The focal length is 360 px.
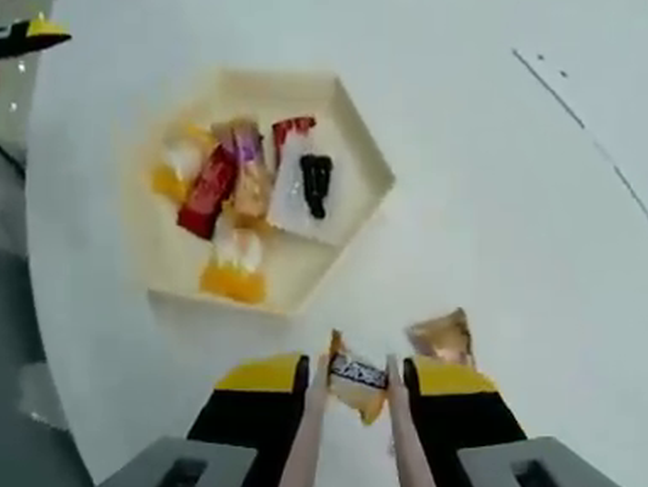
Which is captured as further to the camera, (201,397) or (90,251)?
(90,251)

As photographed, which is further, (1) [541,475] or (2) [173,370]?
(2) [173,370]

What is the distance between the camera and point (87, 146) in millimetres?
318

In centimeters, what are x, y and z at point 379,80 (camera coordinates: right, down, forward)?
(5.2, -15.7, 32.0)

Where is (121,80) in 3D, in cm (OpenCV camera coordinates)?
(-24.7, -18.2, 34.7)

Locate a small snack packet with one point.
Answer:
(358, 382)

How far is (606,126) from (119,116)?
0.537m

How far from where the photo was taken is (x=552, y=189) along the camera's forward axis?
273mm

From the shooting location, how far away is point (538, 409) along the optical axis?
21.6 cm

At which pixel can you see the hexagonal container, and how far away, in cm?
[348,123], 28.0 cm

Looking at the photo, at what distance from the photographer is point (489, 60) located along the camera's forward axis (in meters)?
0.326

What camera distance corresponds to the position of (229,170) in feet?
0.889

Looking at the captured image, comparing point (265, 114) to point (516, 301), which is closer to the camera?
point (516, 301)

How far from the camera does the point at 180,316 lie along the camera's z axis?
25.8cm

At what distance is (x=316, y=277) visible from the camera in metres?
0.248

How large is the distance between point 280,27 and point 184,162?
209 mm

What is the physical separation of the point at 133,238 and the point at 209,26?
273 millimetres

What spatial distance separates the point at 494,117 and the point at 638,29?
45.1cm

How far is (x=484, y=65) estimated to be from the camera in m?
0.324
